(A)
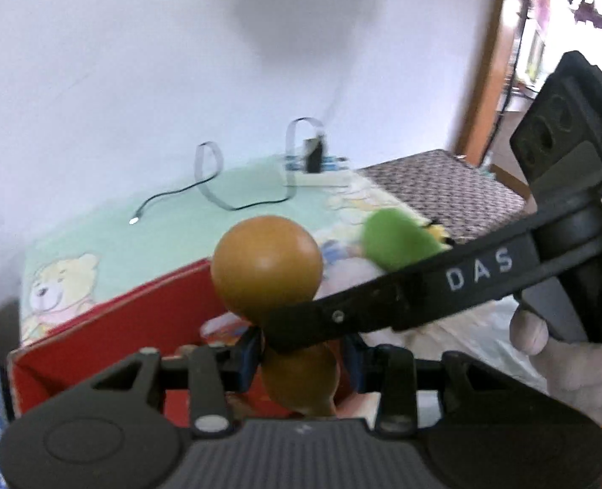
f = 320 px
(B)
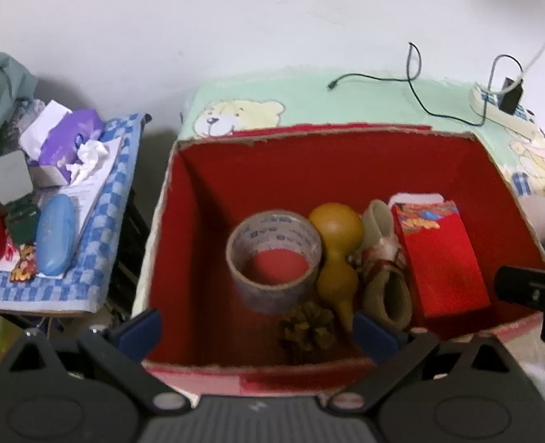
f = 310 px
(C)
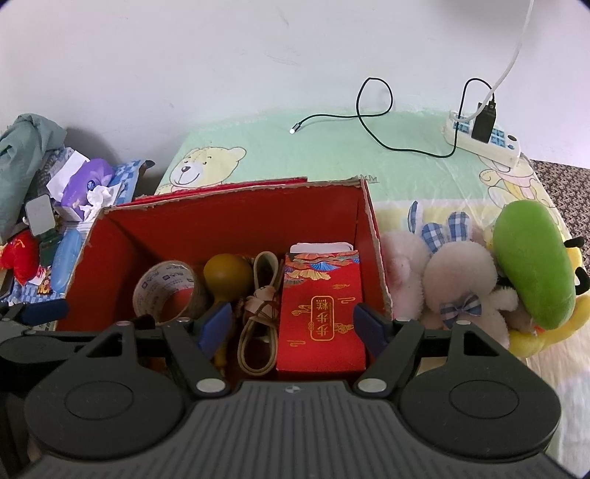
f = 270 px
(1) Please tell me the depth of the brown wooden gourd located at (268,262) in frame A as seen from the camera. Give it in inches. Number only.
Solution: 4.9
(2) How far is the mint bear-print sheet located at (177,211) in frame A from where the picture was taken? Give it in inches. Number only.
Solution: 23.2
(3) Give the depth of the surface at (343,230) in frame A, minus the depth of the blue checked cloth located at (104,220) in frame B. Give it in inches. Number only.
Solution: 5.8
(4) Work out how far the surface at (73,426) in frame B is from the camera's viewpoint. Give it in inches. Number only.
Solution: 1.6
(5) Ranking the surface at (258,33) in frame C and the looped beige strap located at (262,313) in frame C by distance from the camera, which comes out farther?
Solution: surface at (258,33) in frame C
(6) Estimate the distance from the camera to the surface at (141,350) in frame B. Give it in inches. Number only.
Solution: 4.1
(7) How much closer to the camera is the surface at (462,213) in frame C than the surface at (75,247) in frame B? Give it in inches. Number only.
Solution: 4.1
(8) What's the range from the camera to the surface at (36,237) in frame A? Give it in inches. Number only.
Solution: 19.1
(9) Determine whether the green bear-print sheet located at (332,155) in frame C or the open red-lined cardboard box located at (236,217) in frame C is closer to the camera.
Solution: open red-lined cardboard box
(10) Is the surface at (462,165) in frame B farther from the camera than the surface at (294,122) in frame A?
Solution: no
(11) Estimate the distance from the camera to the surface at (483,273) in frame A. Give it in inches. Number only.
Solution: 2.9
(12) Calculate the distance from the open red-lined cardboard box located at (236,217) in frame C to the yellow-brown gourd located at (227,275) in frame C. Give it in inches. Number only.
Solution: 2.3
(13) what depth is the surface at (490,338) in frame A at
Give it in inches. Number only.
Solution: 14.7
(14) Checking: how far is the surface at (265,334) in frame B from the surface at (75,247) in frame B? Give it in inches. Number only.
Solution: 11.5
